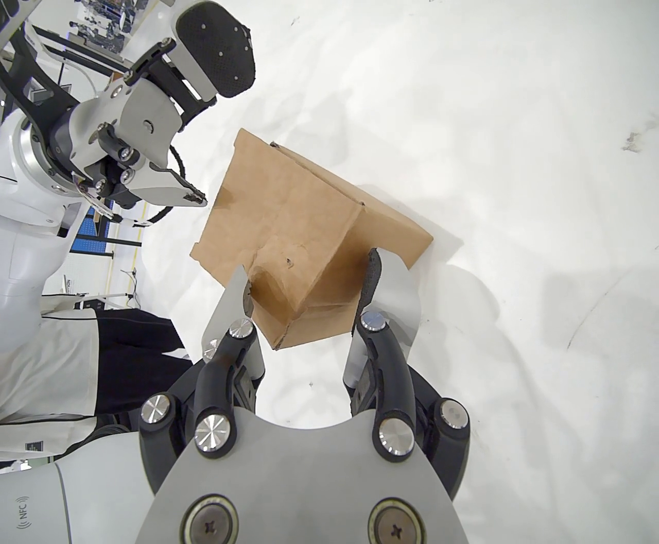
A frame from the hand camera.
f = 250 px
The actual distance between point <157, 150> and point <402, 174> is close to 6.6 in.
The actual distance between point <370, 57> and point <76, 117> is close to 8.6 in.
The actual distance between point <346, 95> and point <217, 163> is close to 9.2 in.
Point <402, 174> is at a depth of 6.6 in.
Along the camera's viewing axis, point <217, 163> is 14.4 in out.
